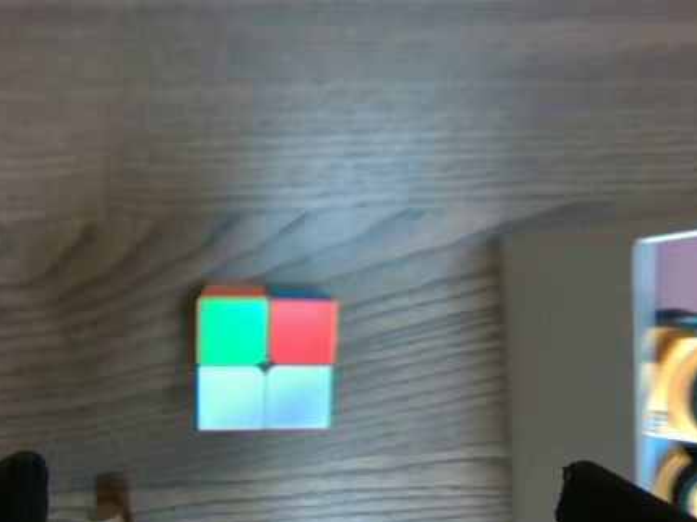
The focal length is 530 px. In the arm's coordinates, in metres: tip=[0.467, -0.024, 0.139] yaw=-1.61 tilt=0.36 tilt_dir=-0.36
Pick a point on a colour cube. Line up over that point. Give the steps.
Colour cube: pixel (266, 325)
Spot straight below the gripper: (272, 355)
Offset right in the picture ≈ -0.001 m
Offset up in the picture ≈ 0.011 m
Picture right, in the arm's axes = (cos(yaw), sin(yaw)) = (cos(-1.61), sin(-1.61)) = (-0.039, -0.999)
Picture up, in the arm's axes = (-sin(yaw), cos(yaw)) = (0.999, -0.039)
Move = offset right · picture right + offset up · picture up = -0.001 · (-0.039, -0.999) + 0.011 · (0.999, -0.039) = (0.011, 0.001) m
New position = tip + move = (0.467, -0.024) + (0.011, 0.001) = (0.478, -0.023) m
Length of the move = √(0.011² + 0.001²) = 0.011 m
Already lined up (within 0.02 m)? 0.011 < 0.02, so yes
